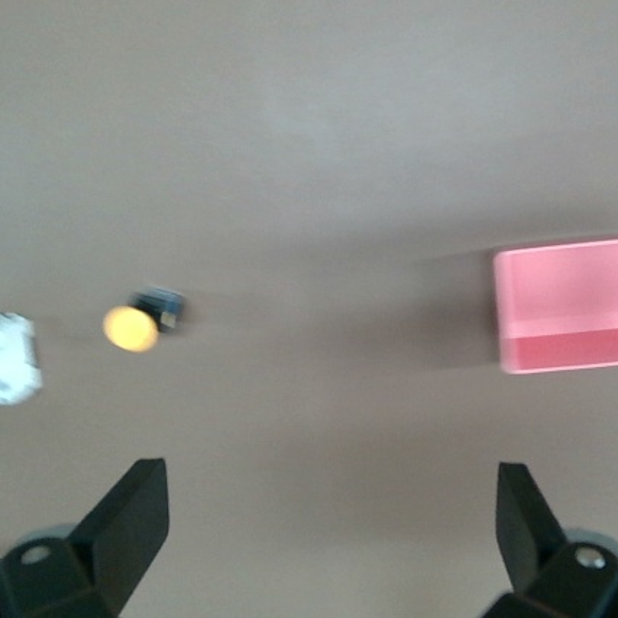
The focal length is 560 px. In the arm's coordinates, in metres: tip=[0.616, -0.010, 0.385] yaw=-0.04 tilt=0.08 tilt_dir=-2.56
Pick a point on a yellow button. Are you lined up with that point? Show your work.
Yellow button: pixel (131, 328)
Going straight down, the gripper lands at: (385, 269)
Error right in the picture ≈ -0.216 m
Error up in the picture ≈ -0.038 m
Picture right, in the arm's axes = (cos(yaw), sin(yaw)) = (cos(-0.04), sin(-0.04)) = (0.999, -0.040)
Picture up, in the arm's axes = (-sin(yaw), cos(yaw)) = (0.040, 0.999)
Move = error right * picture right + error up * picture up = -0.216 * (0.999, -0.040) + (-0.038) * (0.040, 0.999) = (-0.217, -0.029) m
New position = tip + move = (0.616, -0.010) + (-0.217, -0.029) = (0.399, -0.039) m
Distance to move = sqrt((-0.217)^2 + (-0.029)^2) = 0.219 m
Lined up (within 0.02 m)? 0.219 >= 0.02, so no
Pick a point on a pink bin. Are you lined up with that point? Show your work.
Pink bin: pixel (598, 302)
Going straight down, the gripper lands at: (385, 269)
Error right in the picture ≈ 0.205 m
Error up in the picture ≈ -0.033 m
Picture right, in the arm's axes = (cos(yaw), sin(yaw)) = (cos(-0.04), sin(-0.04)) = (0.999, -0.040)
Picture up, in the arm's axes = (-sin(yaw), cos(yaw)) = (0.040, 0.999)
Move = error right * picture right + error up * picture up = 0.205 * (0.999, -0.040) + (-0.033) * (0.040, 0.999) = (0.203, -0.041) m
New position = tip + move = (0.616, -0.010) + (0.203, -0.041) = (0.819, -0.051) m
Distance to move = sqrt(0.203^2 + (-0.041)^2) = 0.207 m
Lined up (within 0.02 m)? 0.207 >= 0.02, so no
